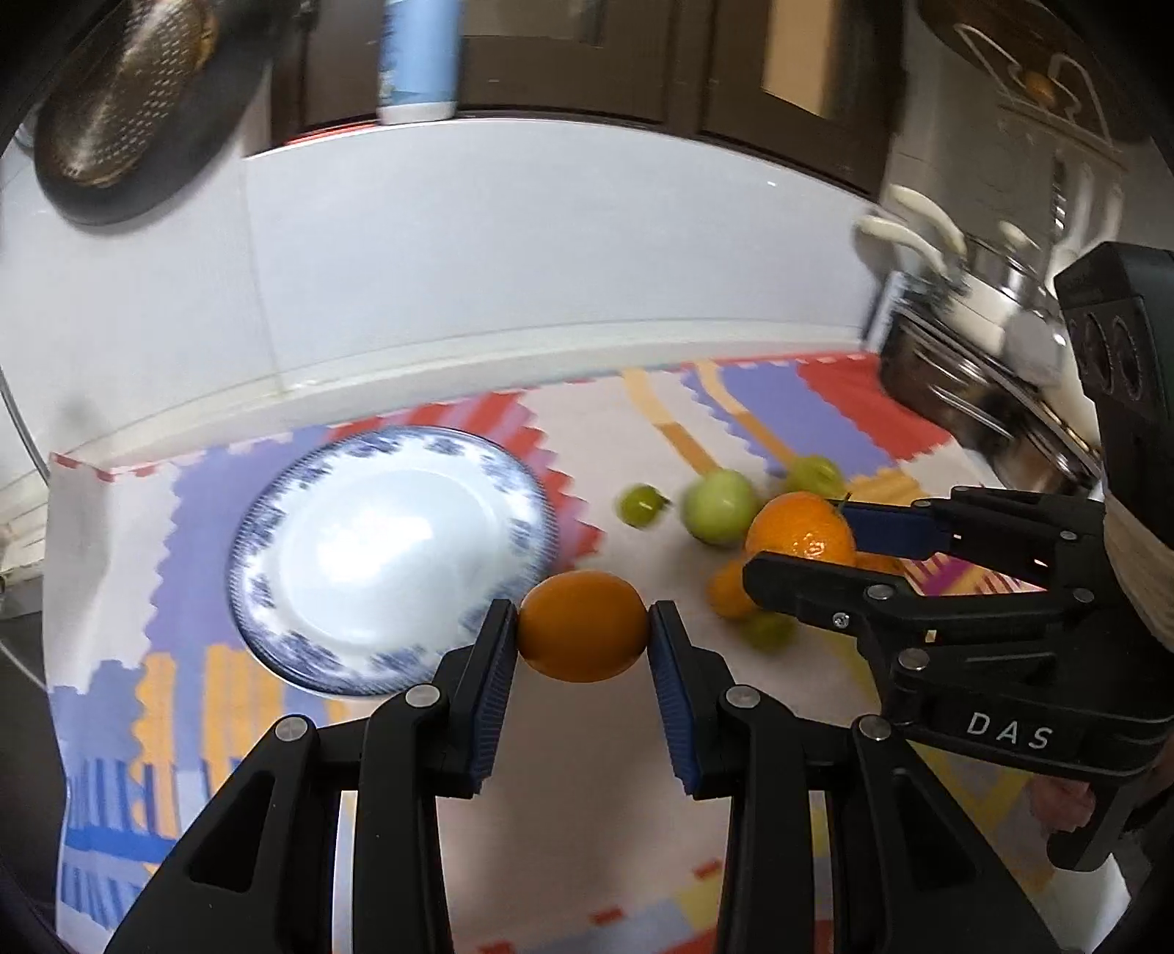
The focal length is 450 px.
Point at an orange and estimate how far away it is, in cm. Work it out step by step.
Position in the image: (585, 621)
Endpoints: (582, 569), (582, 682)
Apparent size = 682 - 569 = 113 px
Actual size ≈ 3.0 cm
Depth = focal length * actual size / apparent size = 450 * 3.0 / 113 = 11.9 cm
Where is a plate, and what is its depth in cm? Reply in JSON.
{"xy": [368, 564], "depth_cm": 25.8}
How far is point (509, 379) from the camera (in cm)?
38.7
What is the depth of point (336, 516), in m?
0.278
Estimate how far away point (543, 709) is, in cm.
21.2
